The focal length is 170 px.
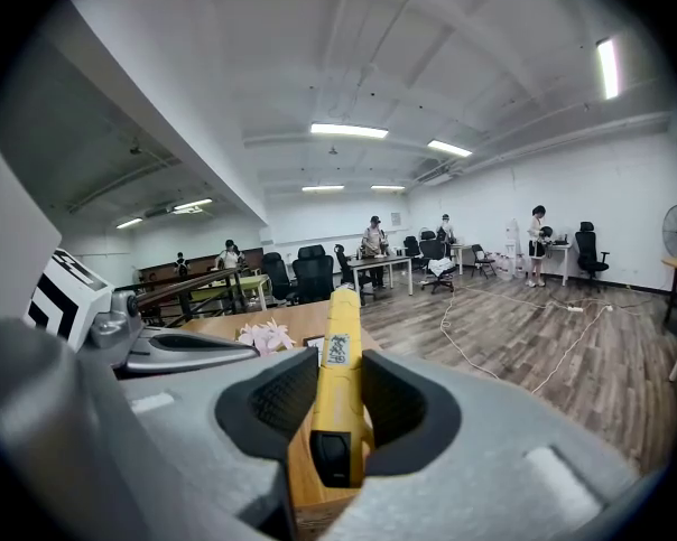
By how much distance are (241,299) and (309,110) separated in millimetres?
3375

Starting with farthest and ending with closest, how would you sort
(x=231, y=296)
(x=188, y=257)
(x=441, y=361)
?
(x=188, y=257) > (x=231, y=296) > (x=441, y=361)

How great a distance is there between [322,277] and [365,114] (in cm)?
325.8

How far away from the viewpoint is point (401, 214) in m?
6.28

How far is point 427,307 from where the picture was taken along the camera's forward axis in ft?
8.23

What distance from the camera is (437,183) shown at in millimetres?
4854

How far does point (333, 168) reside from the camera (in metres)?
4.67

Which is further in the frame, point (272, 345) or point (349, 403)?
point (272, 345)

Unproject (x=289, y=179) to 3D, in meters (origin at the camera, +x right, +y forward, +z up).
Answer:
(-1.476, 4.656, 2.746)

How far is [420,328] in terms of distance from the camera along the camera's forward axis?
1948 millimetres

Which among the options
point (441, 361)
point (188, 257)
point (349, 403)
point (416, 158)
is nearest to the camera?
point (349, 403)

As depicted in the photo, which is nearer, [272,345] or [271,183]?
[272,345]

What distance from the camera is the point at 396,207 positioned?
6.21 meters

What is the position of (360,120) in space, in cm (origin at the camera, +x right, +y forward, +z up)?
(44.8, 274.2, 304.0)

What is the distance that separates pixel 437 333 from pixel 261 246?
212.67 inches

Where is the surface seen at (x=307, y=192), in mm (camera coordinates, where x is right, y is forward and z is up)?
(-1060, 5468, 2701)

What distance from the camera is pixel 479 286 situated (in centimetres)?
293.6

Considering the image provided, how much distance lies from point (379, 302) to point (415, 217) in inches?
186.80

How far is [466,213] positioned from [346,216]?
3.86 metres

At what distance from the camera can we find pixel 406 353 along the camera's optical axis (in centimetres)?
155.4

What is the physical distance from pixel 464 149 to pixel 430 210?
293.9 cm

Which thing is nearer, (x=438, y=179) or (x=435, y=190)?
(x=438, y=179)

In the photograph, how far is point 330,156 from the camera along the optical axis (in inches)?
154.89
